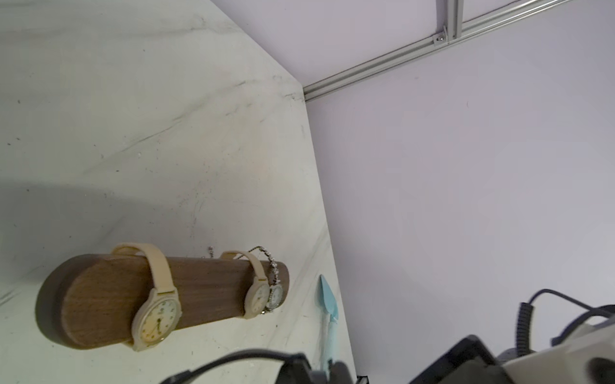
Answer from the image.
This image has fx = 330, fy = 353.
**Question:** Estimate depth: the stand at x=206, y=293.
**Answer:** About 26.6 cm.

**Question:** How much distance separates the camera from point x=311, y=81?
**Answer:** Somewhere near 89.4 cm.

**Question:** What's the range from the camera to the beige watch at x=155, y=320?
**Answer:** 21.2 cm.

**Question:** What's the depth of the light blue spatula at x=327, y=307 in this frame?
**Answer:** 65.3 cm or so.

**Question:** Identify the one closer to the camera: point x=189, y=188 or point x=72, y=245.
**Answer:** point x=72, y=245

